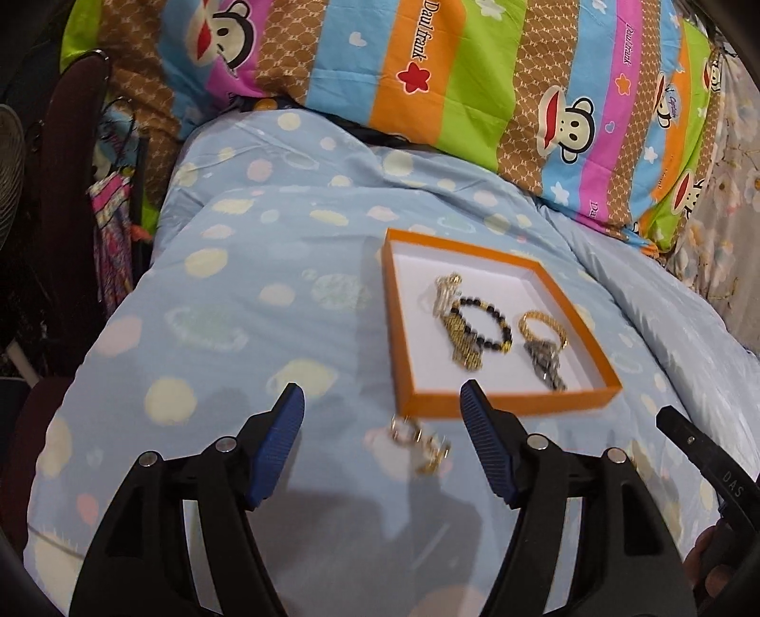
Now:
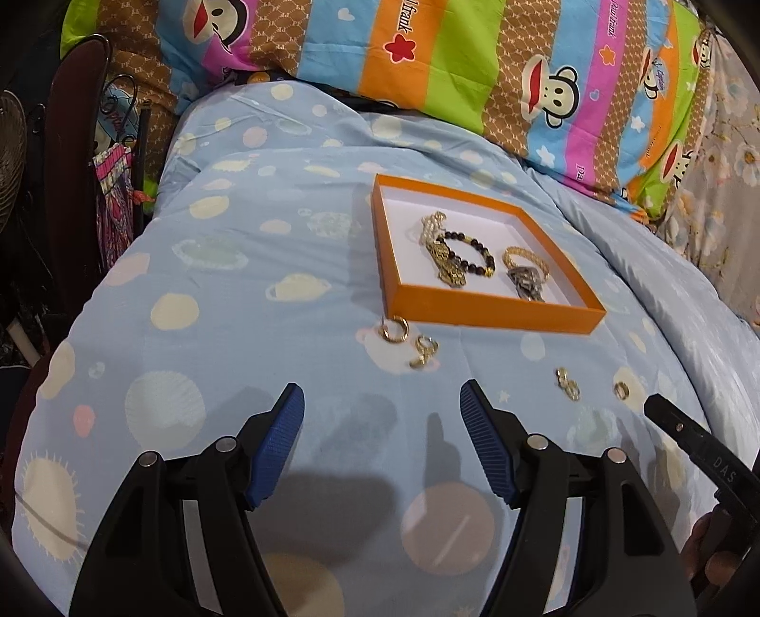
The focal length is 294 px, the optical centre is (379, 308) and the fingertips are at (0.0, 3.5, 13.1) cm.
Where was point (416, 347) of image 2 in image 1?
[427, 450]
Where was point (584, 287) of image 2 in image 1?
[600, 355]
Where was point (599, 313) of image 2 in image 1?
[617, 390]
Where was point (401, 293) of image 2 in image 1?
[414, 398]
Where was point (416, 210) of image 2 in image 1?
[430, 269]
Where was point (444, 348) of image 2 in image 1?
[457, 447]
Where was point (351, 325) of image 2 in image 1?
[359, 426]
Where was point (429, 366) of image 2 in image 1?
[440, 470]
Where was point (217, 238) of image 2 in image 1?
[213, 307]
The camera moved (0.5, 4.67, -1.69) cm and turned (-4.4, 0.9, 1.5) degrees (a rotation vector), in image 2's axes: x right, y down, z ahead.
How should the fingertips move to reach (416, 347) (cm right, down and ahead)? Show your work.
Match in image 1: (427, 450)
Lens distortion: too large to triangulate
Estimated depth ≈ 18.2 cm
Right of the camera = (x - centre x) · depth / focal length = (416 - 379) · 18.2 / 294 = 2.3 cm
Down from the camera = (y - centre y) · depth / focal length = (347 - 308) · 18.2 / 294 = 2.4 cm
Offset = (right, down, depth) - fingertips = (2.3, 2.4, 18.2) - (0.0, 3.5, 13.1) = (2.3, -1.1, 5.1) cm
Between the fingers? no
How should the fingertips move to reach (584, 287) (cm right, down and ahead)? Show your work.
Match in image 1: (600, 355)
Lens distortion: too large to triangulate
Estimated depth ≈ 24.3 cm
Right of the camera ≈ 20.6 cm
Down from the camera ≈ -2.2 cm
Offset = (right, down, depth) - fingertips = (20.6, -2.2, 24.3) - (0.0, 3.5, 13.1) = (20.6, -5.7, 11.2) cm
Between the fingers? no
